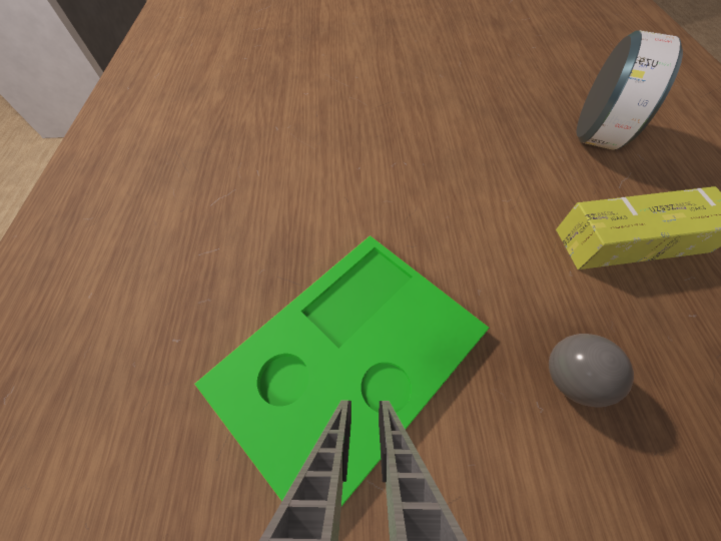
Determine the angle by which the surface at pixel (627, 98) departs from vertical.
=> about 24°
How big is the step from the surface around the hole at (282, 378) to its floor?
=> about 0.7 centimetres
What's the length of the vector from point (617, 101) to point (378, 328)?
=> about 25.0 centimetres
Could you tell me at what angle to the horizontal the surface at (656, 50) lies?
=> about 18°
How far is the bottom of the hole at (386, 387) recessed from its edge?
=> about 0.4 centimetres
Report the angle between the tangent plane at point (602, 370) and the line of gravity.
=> about 68°
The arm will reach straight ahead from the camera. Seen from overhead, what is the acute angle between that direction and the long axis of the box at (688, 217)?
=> about 83°
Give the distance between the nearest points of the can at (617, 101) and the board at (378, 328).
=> about 19.5 centimetres
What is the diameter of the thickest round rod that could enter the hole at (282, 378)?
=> about 3.1 centimetres
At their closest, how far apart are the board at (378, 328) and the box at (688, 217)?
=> about 8.9 centimetres
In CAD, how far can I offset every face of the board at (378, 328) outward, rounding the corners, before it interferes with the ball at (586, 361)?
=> about 3.6 centimetres
